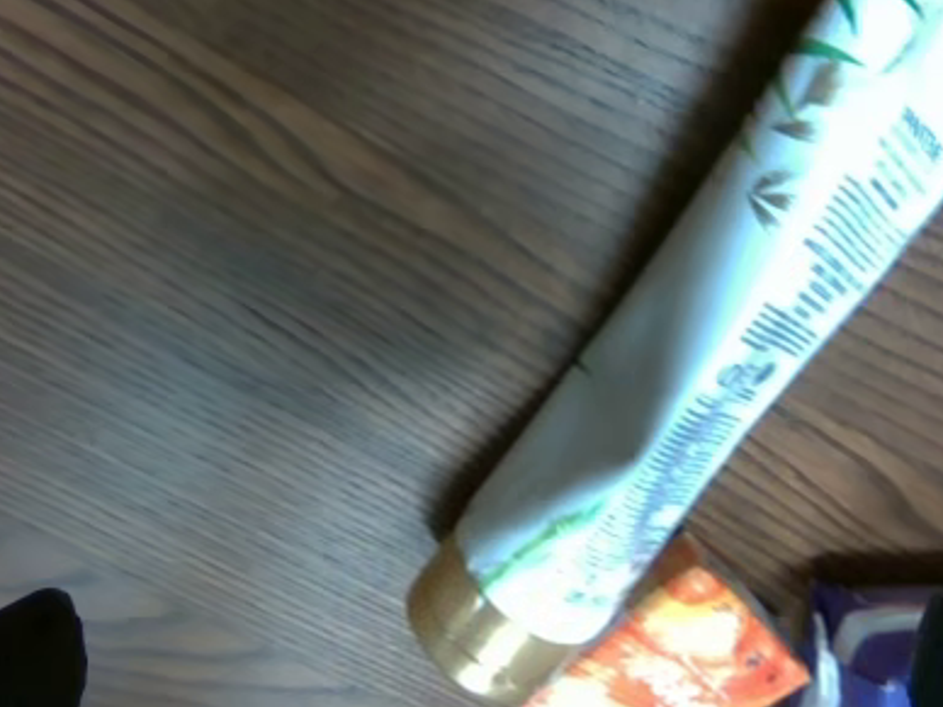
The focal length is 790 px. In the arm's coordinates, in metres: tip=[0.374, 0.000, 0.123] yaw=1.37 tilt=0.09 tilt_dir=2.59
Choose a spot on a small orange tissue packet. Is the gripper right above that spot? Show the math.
Small orange tissue packet: pixel (691, 666)
Spot straight below the gripper: (465, 307)
Error right in the image ≈ 0.066 m
Error up in the image ≈ -0.102 m
Image right, in the arm's axes = (cos(yaw), sin(yaw)) = (cos(1.37), sin(1.37)) = (0.199, 0.980)
Image up, in the arm's axes = (-sin(yaw), cos(yaw)) = (-0.980, 0.199)
Move = error right · image right + error up · image up = 0.066 · (0.199, 0.980) + (-0.102) · (-0.980, 0.199) = (0.113, 0.044) m
Target = tip + move = (0.374, 0.000) + (0.113, 0.044) = (0.487, 0.044) m
Distance to move = √(0.113² + 0.044²) = 0.121 m
Lined up (within 0.02 m)? 0.121 ≥ 0.02, so no
